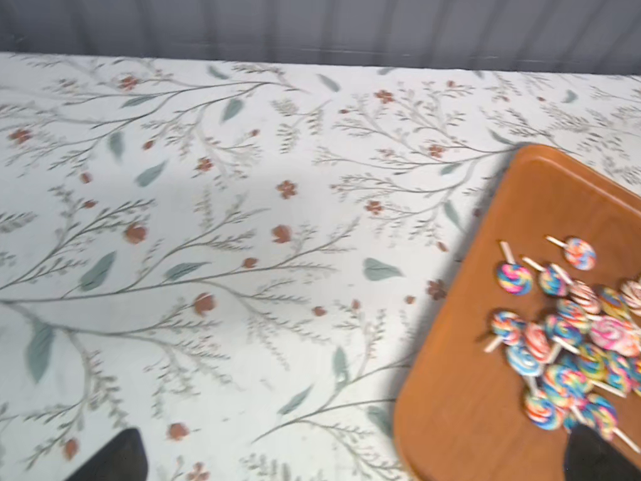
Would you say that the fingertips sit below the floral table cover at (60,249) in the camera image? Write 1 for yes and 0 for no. 1.
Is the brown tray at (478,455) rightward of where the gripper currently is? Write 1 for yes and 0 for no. 1
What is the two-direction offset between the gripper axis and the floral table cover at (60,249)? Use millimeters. It's 204 millimeters left and 70 millimeters down in the gripper's frame.
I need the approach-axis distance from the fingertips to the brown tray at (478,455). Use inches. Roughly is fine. 4 inches forward.
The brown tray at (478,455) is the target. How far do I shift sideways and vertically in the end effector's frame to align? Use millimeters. In the tool frame, pointing the fingers straight at the brown tray at (478,455) calls for a shift of 82 millimeters right and 167 millimeters down.
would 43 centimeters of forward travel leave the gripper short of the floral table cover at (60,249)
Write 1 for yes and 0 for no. 0
